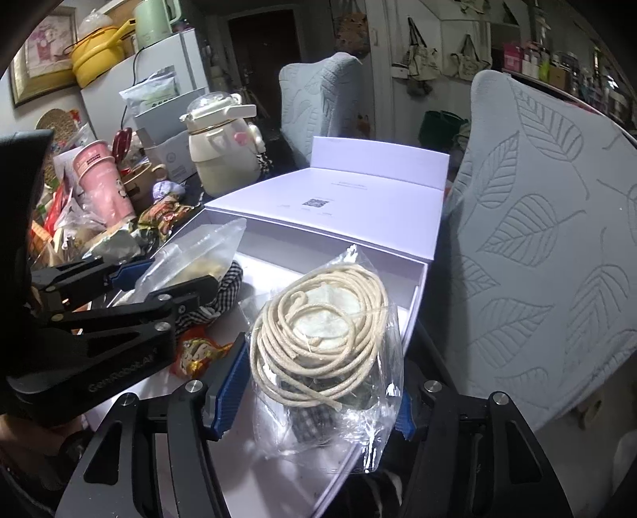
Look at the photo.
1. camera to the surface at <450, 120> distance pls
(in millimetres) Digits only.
1349
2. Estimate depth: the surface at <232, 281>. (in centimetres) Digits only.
19.9
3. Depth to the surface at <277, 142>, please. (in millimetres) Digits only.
529
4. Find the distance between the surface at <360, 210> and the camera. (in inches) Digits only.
8.3
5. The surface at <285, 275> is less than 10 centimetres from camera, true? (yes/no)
no
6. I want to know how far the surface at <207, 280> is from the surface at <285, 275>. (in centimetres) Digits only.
9.3
